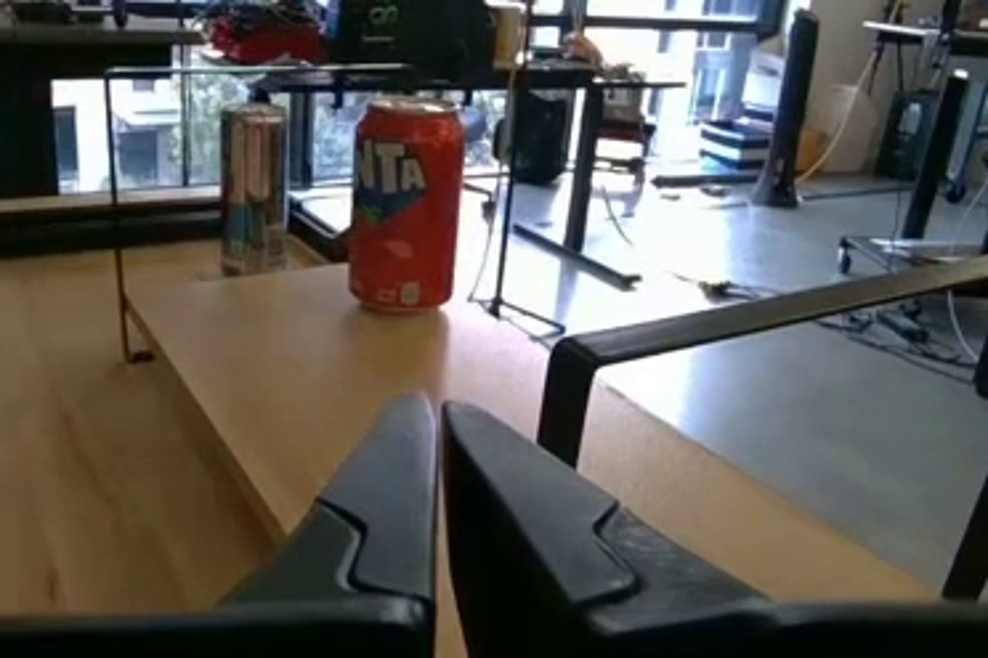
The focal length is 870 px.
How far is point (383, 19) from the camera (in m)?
2.56
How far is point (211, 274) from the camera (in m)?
0.71
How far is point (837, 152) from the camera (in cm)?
540.0
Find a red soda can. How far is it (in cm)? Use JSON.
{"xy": [407, 144], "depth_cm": 48.3}
